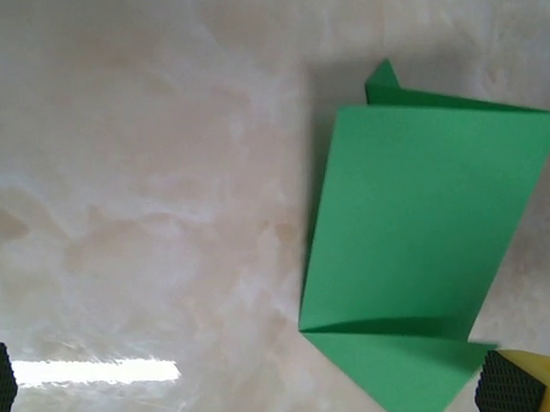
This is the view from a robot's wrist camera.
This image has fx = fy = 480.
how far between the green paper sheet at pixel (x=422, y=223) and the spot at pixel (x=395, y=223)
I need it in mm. Just about 12 mm.
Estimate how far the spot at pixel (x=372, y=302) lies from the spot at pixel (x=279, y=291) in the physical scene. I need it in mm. About 45 mm, straight-line.
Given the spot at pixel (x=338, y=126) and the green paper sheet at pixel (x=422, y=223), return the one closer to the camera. The spot at pixel (x=338, y=126) is closest.
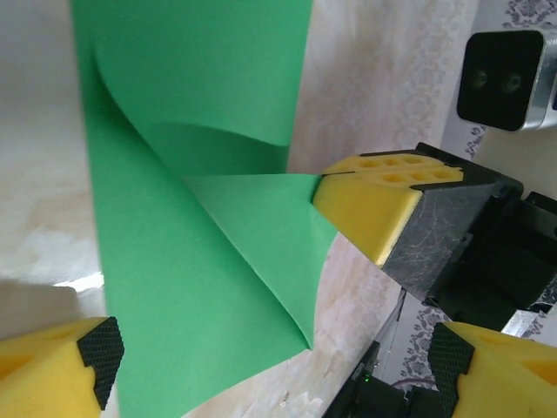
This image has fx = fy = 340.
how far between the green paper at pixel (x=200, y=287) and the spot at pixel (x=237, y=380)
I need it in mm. Just about 76 mm.
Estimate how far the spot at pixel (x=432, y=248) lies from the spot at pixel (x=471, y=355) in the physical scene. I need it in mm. About 70 mm, straight-line.
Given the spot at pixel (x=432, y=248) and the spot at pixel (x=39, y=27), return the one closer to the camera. The spot at pixel (x=39, y=27) is closest.
